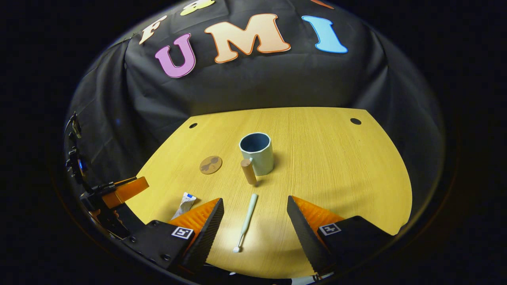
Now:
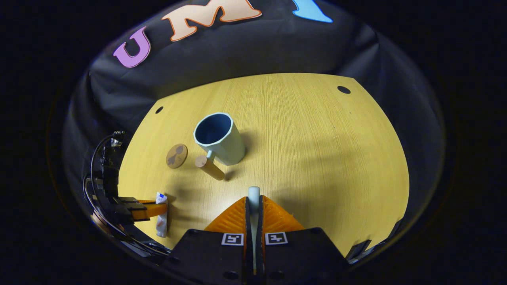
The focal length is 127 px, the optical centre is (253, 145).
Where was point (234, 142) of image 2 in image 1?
[269, 155]
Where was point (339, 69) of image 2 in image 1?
[352, 102]
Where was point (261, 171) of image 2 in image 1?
[285, 181]
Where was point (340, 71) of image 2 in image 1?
[354, 104]
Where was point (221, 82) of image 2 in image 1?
[253, 110]
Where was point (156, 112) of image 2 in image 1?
[189, 127]
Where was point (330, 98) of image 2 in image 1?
[343, 129]
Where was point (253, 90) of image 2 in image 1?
[281, 120]
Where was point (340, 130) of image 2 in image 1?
[349, 154]
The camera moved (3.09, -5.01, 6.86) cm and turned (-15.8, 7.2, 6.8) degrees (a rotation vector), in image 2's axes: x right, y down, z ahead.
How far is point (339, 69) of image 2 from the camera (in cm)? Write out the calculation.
In image 1: (352, 102)
Lens distortion: too large to triangulate
Depth ≈ 38.1 cm
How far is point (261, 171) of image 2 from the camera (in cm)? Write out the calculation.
In image 1: (285, 181)
Lens distortion: too large to triangulate
Depth ≈ 25.2 cm
